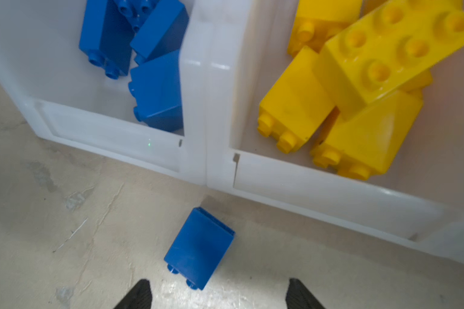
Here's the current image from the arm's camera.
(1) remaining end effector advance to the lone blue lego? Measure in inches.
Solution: 1.5 inches or so.
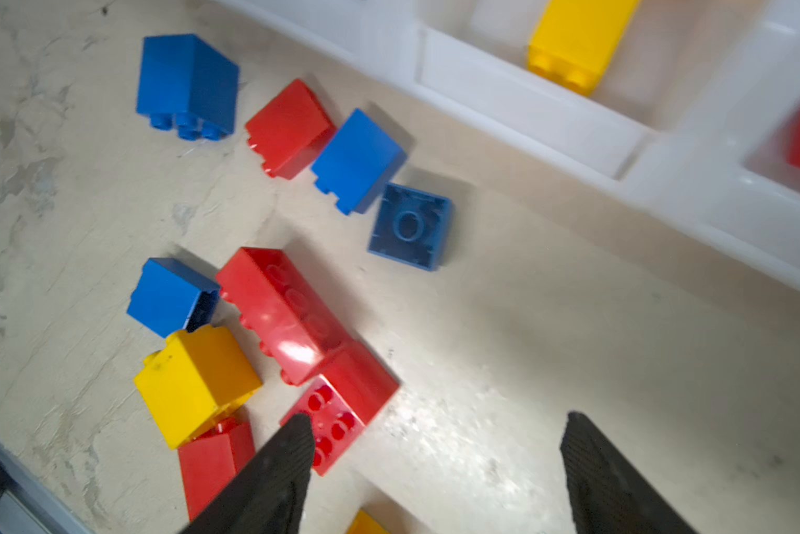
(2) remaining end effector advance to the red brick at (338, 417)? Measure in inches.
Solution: 2.0 inches or so.
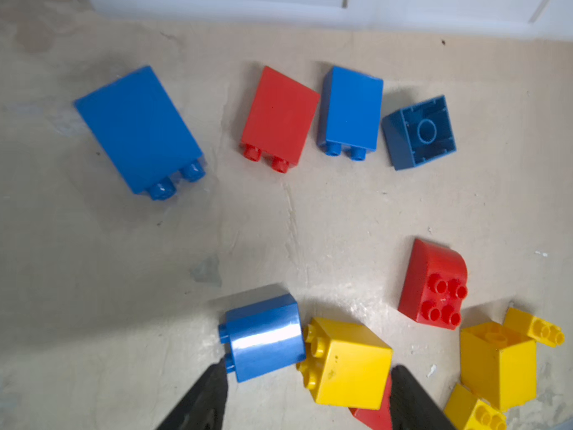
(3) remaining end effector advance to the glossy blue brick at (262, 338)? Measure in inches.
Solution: 1.8 inches or so.
